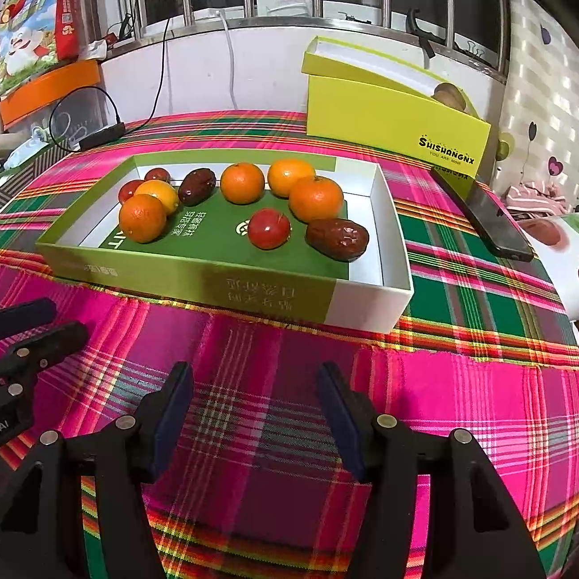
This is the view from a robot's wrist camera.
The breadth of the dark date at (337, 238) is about 2.6 cm.
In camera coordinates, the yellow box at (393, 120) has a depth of 27.8 cm.
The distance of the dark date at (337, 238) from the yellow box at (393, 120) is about 27.7 cm.
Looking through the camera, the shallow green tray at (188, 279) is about 13.9 cm away.
